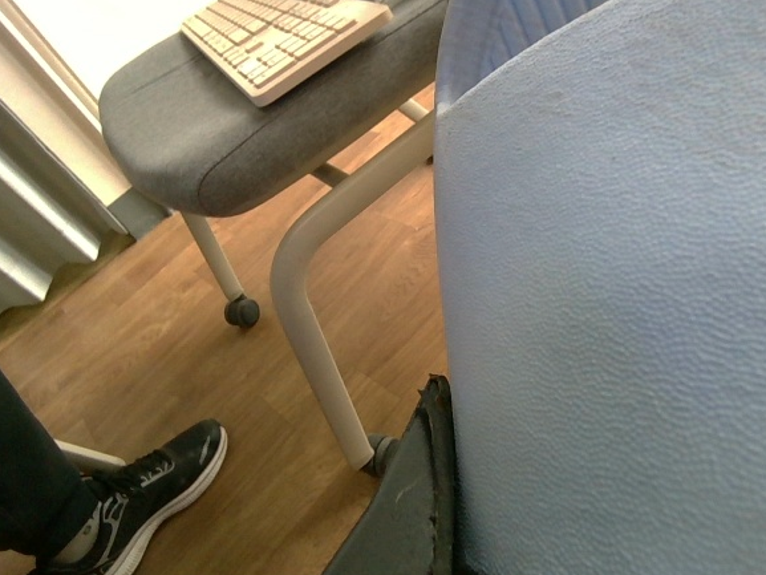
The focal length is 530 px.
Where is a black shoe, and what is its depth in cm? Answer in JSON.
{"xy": [148, 492], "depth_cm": 68.9}
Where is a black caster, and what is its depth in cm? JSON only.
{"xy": [242, 312], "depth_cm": 89.6}
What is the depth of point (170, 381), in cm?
93.4
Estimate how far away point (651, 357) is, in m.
0.061
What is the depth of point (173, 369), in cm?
95.5
